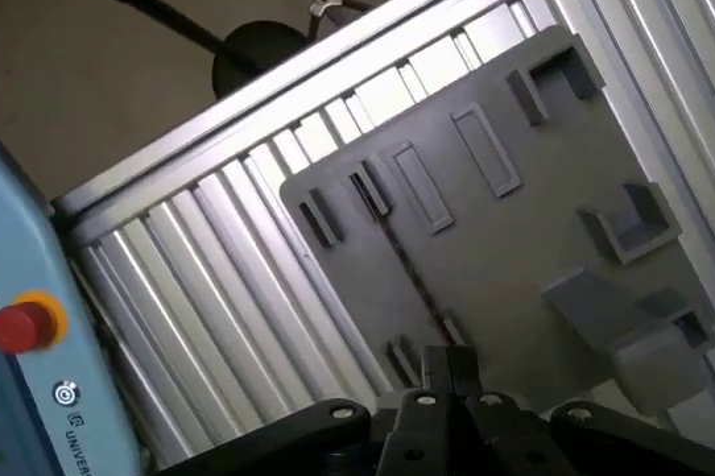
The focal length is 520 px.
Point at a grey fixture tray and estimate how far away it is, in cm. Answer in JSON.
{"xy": [480, 181], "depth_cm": 32.8}
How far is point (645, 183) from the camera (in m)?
0.296
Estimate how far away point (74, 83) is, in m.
1.131
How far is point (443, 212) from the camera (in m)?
0.325
